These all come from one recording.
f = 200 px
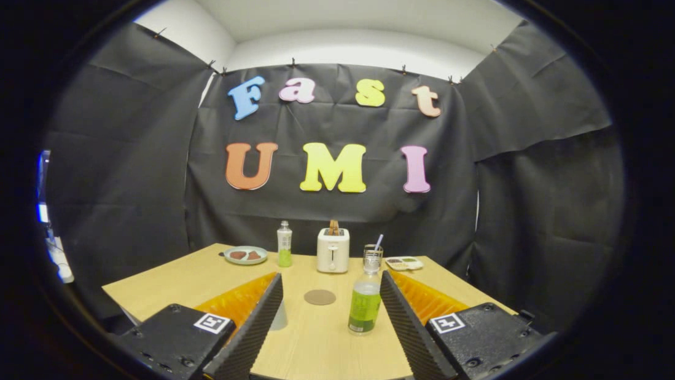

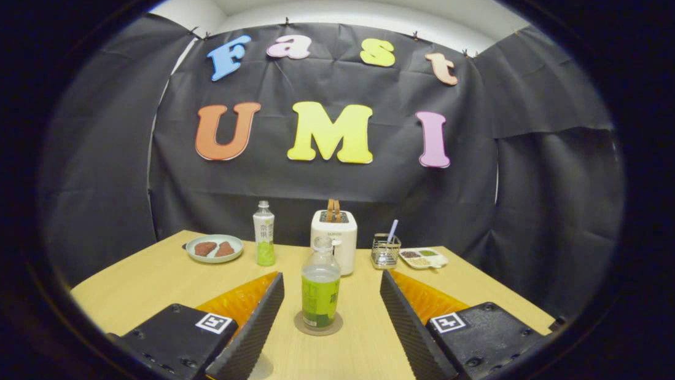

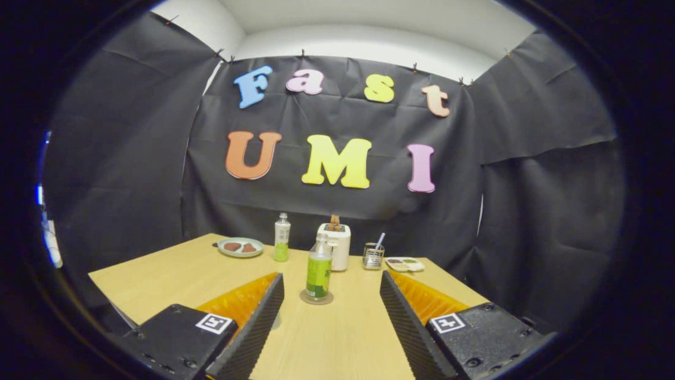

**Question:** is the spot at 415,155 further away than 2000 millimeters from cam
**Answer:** No

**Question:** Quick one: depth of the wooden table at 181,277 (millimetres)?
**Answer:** I'd say 369 millimeters.

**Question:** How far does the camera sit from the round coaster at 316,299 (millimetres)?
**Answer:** That's 451 millimeters.

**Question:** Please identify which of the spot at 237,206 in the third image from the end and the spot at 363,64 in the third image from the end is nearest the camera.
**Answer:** The spot at 237,206 in the third image from the end, by the look of it.

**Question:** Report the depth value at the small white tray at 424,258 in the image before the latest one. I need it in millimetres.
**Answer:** About 602 millimeters.

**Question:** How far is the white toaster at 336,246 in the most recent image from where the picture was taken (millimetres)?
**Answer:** The camera is 684 millimeters from the white toaster at 336,246 in the most recent image.

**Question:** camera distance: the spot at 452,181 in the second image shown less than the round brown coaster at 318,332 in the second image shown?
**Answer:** No

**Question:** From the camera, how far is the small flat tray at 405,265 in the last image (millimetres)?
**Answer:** About 751 millimeters.

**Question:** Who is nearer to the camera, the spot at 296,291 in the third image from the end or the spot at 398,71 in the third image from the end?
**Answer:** The spot at 296,291 in the third image from the end, I think.

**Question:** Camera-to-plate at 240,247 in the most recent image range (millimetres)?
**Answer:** Around 741 millimeters.

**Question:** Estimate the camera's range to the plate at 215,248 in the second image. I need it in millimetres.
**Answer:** It's 550 millimeters away.

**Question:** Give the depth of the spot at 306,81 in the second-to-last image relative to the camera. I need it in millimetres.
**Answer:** The camera is 779 millimeters from the spot at 306,81 in the second-to-last image.

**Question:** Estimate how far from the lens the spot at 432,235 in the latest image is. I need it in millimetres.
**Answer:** I'd estimate 994 millimeters.

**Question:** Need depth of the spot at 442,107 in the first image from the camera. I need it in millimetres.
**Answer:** I'd estimate 1117 millimeters.

